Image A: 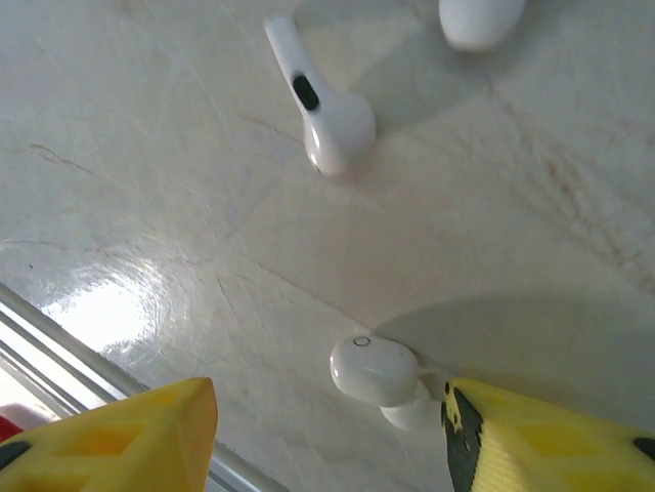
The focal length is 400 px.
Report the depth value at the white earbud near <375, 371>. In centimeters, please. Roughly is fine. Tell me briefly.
Somewhere near 10 cm.

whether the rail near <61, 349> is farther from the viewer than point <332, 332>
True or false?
true

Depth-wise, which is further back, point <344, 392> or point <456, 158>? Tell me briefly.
Point <344, 392>, by depth.

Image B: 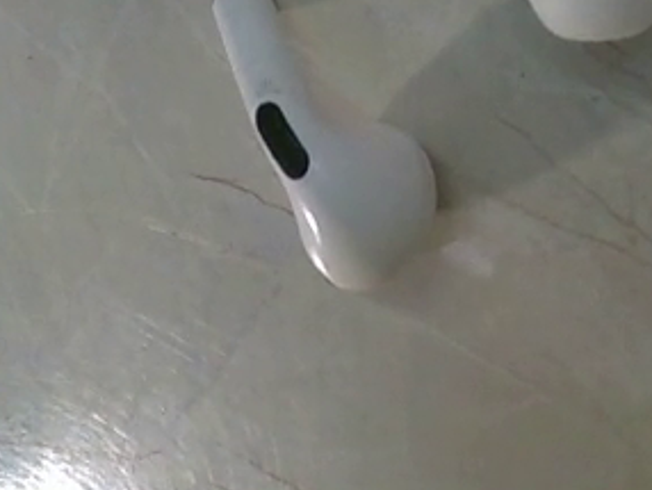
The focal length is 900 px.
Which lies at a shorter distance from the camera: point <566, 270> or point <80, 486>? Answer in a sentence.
Point <566, 270> is closer.

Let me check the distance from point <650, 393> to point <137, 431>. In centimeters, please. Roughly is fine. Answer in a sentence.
My estimate is 8 cm.

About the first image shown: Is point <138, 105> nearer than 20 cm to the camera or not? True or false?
true

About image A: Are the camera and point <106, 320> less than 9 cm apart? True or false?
false

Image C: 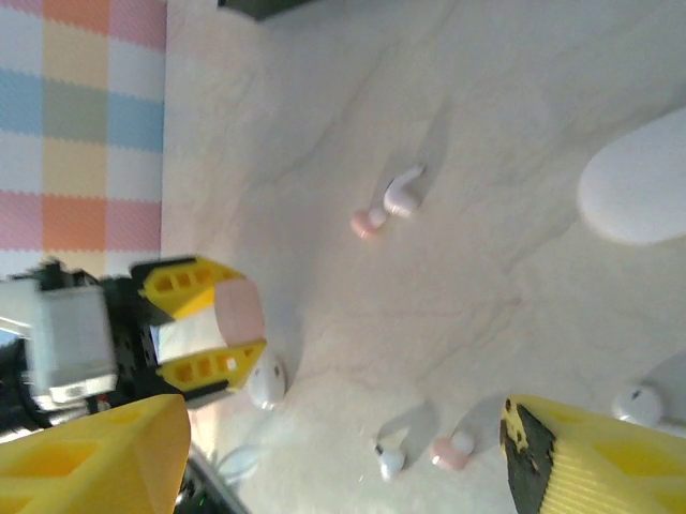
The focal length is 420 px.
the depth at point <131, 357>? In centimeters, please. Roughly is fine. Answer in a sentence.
That's 24 cm.

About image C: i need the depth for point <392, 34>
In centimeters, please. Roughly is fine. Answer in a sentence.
It's 28 cm away.

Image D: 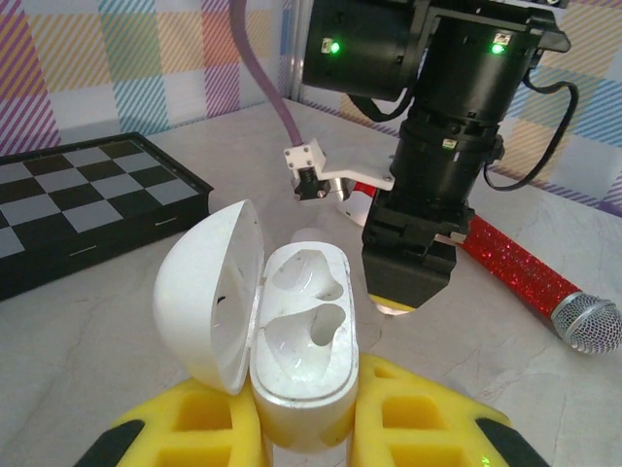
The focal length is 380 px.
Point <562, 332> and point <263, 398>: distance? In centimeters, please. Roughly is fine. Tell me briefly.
Best guess: 36 cm.

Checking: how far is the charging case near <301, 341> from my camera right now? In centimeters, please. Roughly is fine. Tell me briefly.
7 cm or so.

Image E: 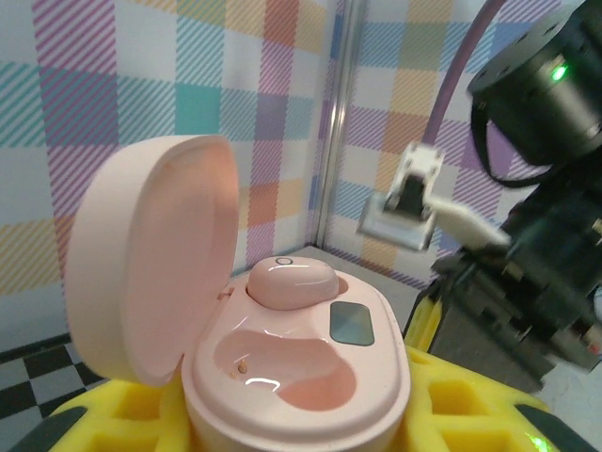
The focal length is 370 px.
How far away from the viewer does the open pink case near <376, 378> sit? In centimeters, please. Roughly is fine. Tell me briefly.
Depth: 6 cm.

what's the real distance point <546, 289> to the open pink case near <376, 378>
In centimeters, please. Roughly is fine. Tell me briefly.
15 cm

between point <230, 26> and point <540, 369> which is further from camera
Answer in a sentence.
Point <230, 26> is deeper.

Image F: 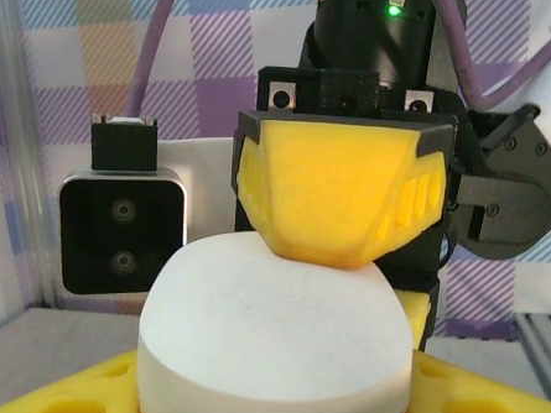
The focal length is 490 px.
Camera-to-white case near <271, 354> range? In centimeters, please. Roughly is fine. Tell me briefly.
Around 6 cm.

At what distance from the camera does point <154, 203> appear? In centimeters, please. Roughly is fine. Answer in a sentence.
I'd estimate 16 cm.

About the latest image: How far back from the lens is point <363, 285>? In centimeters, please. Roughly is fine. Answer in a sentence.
The depth is 8 cm.

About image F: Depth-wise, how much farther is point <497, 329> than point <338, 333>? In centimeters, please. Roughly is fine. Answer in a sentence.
The gap is 62 cm.

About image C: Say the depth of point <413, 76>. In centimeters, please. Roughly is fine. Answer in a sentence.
I'd say 26 cm.

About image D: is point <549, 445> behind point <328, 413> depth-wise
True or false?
true

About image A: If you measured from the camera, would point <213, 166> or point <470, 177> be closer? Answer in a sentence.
That's point <470, 177>.

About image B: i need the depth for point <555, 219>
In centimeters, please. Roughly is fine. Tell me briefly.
Roughly 8 cm.

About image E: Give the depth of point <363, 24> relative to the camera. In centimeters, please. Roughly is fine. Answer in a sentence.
The depth is 81 cm.

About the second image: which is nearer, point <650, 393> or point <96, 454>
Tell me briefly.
point <650, 393>

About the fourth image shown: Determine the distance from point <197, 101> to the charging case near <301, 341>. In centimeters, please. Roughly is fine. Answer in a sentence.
I get 69 cm.

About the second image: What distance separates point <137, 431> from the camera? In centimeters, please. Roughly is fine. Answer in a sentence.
I'd estimate 13 cm.

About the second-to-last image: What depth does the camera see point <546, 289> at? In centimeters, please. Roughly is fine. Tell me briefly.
16 cm, roughly.

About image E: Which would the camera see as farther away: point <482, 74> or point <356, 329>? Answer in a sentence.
Point <482, 74> is deeper.

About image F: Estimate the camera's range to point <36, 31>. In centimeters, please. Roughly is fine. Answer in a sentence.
It's about 73 cm away.

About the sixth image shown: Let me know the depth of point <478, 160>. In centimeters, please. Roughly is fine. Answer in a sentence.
The depth is 23 cm.

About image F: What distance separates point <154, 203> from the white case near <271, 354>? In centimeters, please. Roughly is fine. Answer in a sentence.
They're about 11 cm apart.

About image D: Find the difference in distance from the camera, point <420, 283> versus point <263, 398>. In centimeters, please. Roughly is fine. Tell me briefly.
About 19 cm.

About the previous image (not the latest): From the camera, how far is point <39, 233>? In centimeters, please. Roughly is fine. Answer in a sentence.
That's 45 cm.

